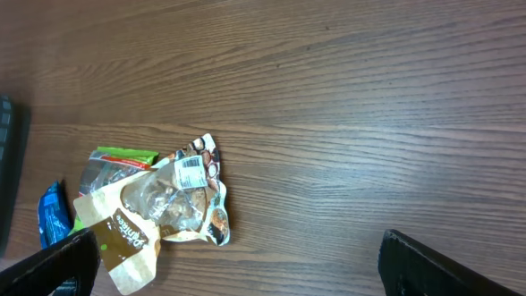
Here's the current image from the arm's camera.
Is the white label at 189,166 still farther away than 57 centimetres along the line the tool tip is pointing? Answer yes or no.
No

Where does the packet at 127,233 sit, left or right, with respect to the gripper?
Left.

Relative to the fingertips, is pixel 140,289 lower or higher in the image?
In the image, pixel 140,289 appears lower than the fingertips.

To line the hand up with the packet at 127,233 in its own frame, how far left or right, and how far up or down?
In the end effector's frame, pointing the fingers straight at the packet at 127,233 calls for a shift of 157 millimetres to the left and 223 millimetres down.

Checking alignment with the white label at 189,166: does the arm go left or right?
Confirmed: left.

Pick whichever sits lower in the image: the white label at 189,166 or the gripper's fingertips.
In the image, the gripper's fingertips appear lower than the white label at 189,166.

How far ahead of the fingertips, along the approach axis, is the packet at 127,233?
It's 243 millimetres.

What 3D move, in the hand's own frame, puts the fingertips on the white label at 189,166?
It's 68 millimetres to the left, 133 millimetres down and 278 millimetres forward in the gripper's frame.

